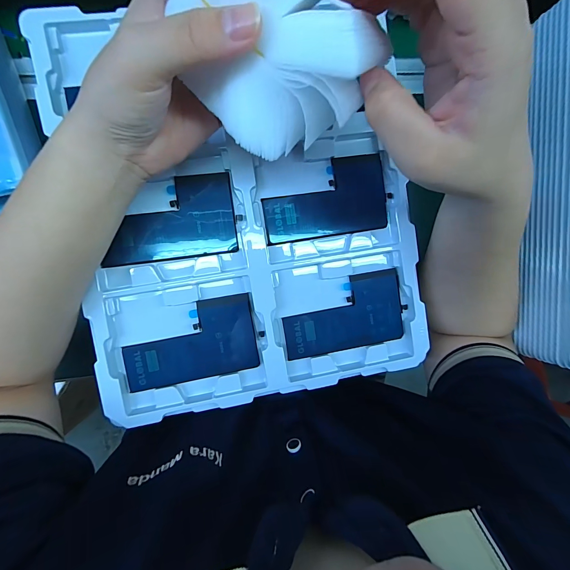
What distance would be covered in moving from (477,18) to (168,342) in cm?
26.5

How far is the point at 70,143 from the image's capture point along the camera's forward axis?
173 mm

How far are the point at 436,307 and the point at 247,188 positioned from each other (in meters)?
0.212

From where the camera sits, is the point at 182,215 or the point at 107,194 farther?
the point at 182,215

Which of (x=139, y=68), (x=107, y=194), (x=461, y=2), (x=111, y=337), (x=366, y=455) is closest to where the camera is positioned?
(x=461, y=2)

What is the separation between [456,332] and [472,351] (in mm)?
28

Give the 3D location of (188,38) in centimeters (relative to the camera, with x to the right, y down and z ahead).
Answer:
(-4.0, -10.2, 13.1)

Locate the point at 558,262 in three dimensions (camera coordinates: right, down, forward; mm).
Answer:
(241, -20, 277)

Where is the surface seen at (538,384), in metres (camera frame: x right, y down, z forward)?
(0.210, 0.083, 0.260)

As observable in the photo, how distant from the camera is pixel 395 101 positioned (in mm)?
144

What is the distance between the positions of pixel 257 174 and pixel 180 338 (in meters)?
0.153

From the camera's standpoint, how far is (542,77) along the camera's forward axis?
0.949 feet

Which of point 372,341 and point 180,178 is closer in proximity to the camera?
point 180,178

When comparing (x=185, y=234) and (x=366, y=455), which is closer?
(x=366, y=455)

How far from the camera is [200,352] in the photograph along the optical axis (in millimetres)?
264

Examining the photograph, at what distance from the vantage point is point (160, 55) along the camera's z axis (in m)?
0.136

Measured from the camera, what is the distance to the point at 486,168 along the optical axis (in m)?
0.160

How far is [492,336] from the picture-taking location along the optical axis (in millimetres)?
299

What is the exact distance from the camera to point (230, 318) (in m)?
0.268

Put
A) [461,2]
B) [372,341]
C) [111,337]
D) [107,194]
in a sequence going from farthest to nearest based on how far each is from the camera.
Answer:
[372,341]
[111,337]
[107,194]
[461,2]

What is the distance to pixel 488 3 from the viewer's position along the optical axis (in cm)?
11.3

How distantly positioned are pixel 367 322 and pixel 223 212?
15.8 cm

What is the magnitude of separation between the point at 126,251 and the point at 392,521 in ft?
0.838
